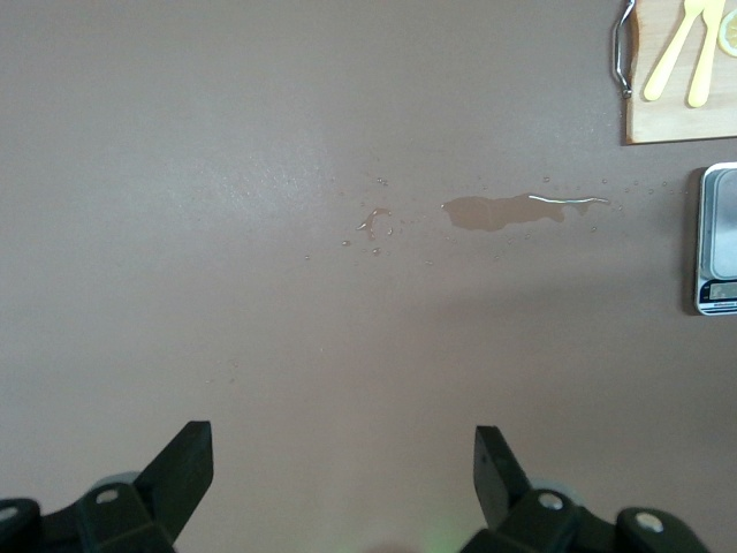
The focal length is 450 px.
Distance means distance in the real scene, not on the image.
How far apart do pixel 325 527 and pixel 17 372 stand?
515mm

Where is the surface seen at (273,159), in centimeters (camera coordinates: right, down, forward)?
(-13.2, -16.3, 59.7)

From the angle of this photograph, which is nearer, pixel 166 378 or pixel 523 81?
pixel 523 81

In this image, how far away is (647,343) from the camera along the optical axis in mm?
639

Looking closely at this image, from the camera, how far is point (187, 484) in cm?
13.3

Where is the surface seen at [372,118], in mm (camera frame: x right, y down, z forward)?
(1, -215, 586)

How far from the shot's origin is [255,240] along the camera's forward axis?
24.27 inches

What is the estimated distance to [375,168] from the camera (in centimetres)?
59.8

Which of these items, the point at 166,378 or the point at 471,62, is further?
the point at 166,378

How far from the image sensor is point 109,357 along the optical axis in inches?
25.49

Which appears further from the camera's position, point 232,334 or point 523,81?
point 232,334

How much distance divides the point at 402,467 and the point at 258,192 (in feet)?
1.490

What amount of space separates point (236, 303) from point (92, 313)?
0.210 m

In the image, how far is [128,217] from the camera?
24.06 inches

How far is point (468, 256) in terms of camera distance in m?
0.618

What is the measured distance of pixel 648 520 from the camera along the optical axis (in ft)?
0.340

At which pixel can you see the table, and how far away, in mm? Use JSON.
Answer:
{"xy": [343, 449], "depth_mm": 671}

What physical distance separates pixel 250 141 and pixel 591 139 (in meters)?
0.453
